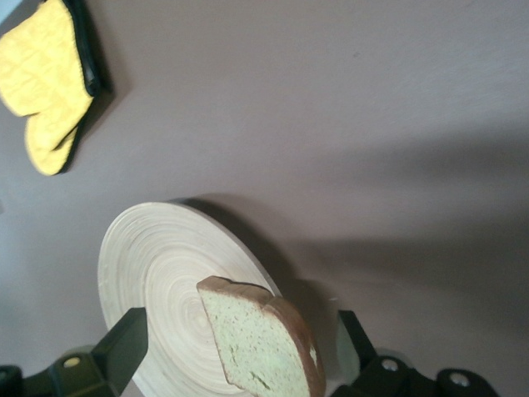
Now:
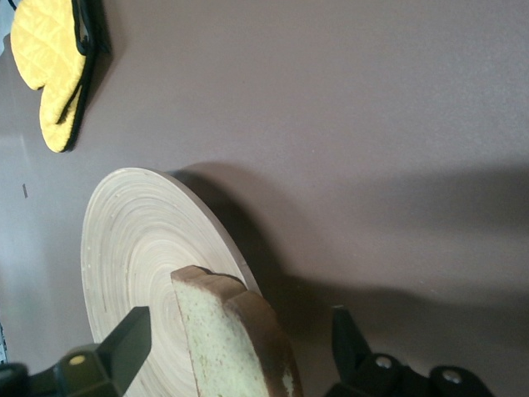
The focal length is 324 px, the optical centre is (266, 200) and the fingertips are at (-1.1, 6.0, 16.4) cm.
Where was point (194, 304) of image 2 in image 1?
[226, 307]
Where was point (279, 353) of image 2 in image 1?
[305, 336]
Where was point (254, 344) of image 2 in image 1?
[290, 333]
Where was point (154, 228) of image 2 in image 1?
[173, 248]
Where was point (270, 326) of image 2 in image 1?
[298, 319]
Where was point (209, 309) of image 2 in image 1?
[244, 311]
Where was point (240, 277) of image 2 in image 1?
[265, 286]
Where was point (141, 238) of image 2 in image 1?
[159, 255]
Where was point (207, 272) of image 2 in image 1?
[229, 281]
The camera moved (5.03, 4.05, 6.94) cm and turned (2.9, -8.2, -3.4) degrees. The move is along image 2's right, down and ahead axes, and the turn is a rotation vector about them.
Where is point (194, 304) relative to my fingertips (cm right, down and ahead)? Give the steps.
In image 1: (226, 307)
Lens distortion: small
Corrected for the turn = (226, 307) rotated by (-2.9, 8.2, 3.4) degrees = (265, 323)
Parallax in x = 265 - 194 = 71 px
Pixels from centre = 265 - 266 = -1 px
Depth = (focal length · move right - pixels from centre · move ahead) / parallax = (324 · 5.03 - (-1) · 6.94) / 71 = (1629.72 - (-6.94)) / 71 = 1636.66 / 71 = 23.1 cm
Right of the camera = (x - centre x) · depth / focal length = (194 - 266) · 23.1 / 324 = -5.1 cm
Down from the camera = (y - centre y) · depth / focal length = (304 - 200) · 23.1 / 324 = 7.4 cm
Offset = (right, down, depth) - fingertips = (-5.1, 7.4, 23.1) - (-1.1, 6.0, 16.4) = (-4.0, 1.4, 6.7) cm
Between the fingers? no
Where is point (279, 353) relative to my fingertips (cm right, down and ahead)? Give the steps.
In image 1: (305, 336)
Lens distortion: small
Corrected for the turn = (305, 336) rotated by (-2.9, 8.2, 3.4) degrees = (346, 363)
Parallax in x = 346 - 279 = 67 px
Pixels from centre = 346 - 266 = 80 px
Depth = (focal length · move right - pixels from centre · move ahead) / parallax = (324 · 5.03 - 80 · 6.94) / 67 = (1629.72 - 555.2) / 67 = 1074.52 / 67 = 16.0 cm
Right of the camera = (x - centre x) · depth / focal length = (279 - 266) · 16.0 / 324 = 0.6 cm
Down from the camera = (y - centre y) · depth / focal length = (353 - 200) · 16.0 / 324 = 7.6 cm
Offset = (right, down, depth) - fingertips = (0.6, 7.6, 16.0) - (-1.1, 6.0, 16.4) = (1.7, 1.6, -0.4) cm
Between the fingers? maybe
